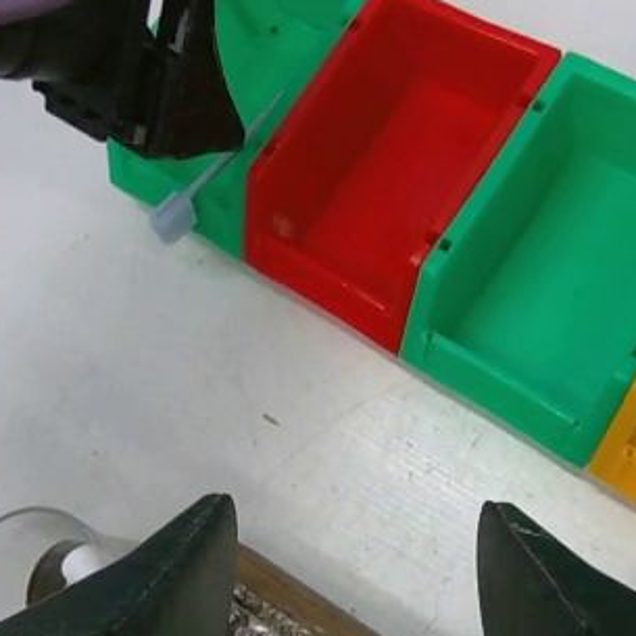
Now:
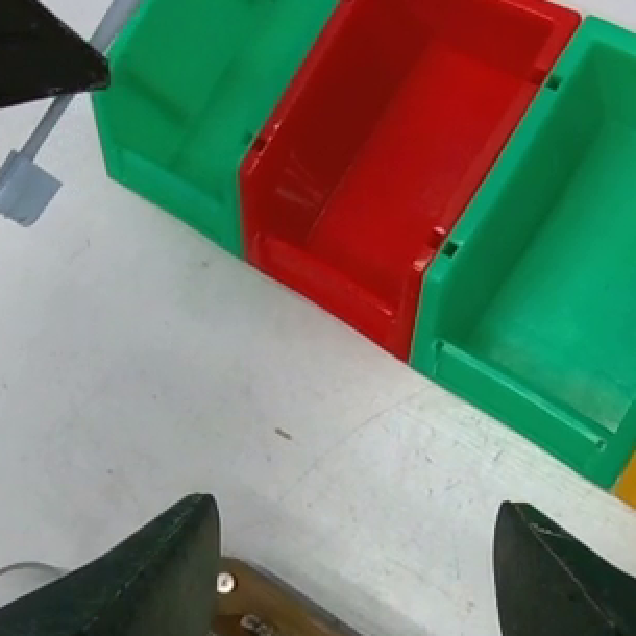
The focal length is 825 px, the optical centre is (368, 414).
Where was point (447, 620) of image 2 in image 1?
[423, 593]
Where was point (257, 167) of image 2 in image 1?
[265, 172]
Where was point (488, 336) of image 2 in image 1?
[472, 332]
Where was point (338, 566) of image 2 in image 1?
[321, 544]
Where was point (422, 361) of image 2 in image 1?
[411, 351]
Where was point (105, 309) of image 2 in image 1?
[99, 302]
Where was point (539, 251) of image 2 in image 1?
[516, 259]
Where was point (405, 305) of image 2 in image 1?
[398, 299]
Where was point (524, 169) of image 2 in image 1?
[511, 178]
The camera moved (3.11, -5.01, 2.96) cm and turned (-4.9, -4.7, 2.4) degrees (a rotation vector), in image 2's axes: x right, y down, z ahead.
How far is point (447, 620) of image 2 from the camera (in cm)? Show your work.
Match in image 1: (423, 593)
Lens distortion: small
Corrected for the turn = (423, 593) rotated by (4.9, 4.7, -2.4) degrees = (496, 518)
Parallax in y = 518 - 620 = -102 px
Pixels from centre = 518 - 414 = 104 px
Depth = (focal length · move down - pixels from centre · move ahead) / parallax = (825 · (-5.01) - 104 · 2.96) / (-102) = (-4133.25 - 307.84) / (-102) = -4441.09 / (-102) = 43.5 cm
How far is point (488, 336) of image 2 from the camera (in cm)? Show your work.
Match in image 1: (472, 332)
Lens distortion: small
Corrected for the turn = (472, 332) rotated by (4.9, 4.7, -2.4) degrees = (538, 252)
Parallax in y = 252 - 336 = -84 px
Pixels from centre = 252 - 414 = -162 px
Depth = (focal length · move down - pixels from centre · move ahead) / parallax = (825 · (-5.01) - (-162) · 2.96) / (-84) = (-4133.25 - (-479.52)) / (-84) = -3653.73 / (-84) = 43.5 cm
